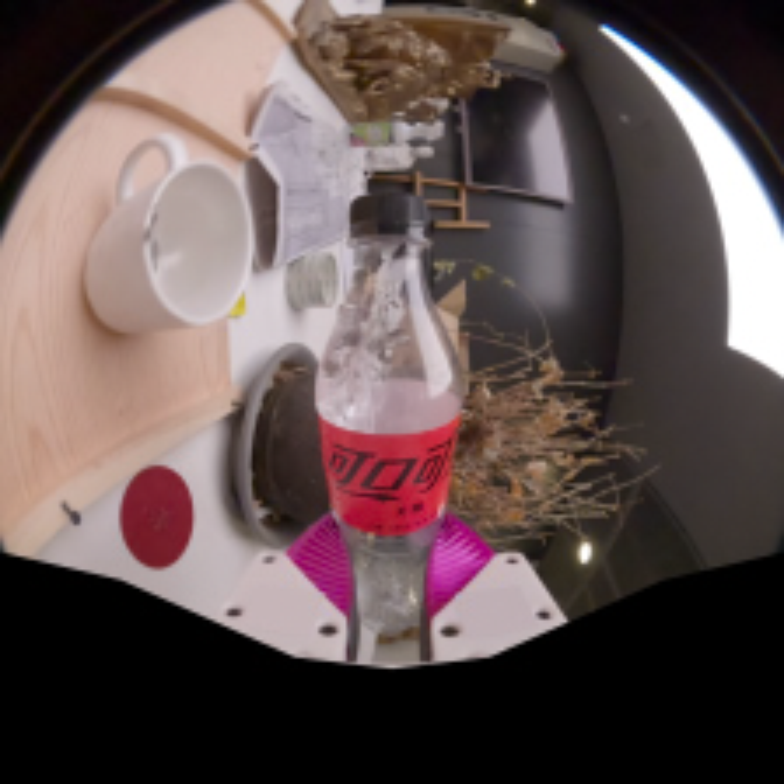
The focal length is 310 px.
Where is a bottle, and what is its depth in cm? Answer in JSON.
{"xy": [386, 383], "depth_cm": 8.3}
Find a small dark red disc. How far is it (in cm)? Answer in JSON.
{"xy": [155, 516], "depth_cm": 16.4}
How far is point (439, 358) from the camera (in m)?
0.09
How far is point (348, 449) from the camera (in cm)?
8.9
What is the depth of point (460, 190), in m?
1.90
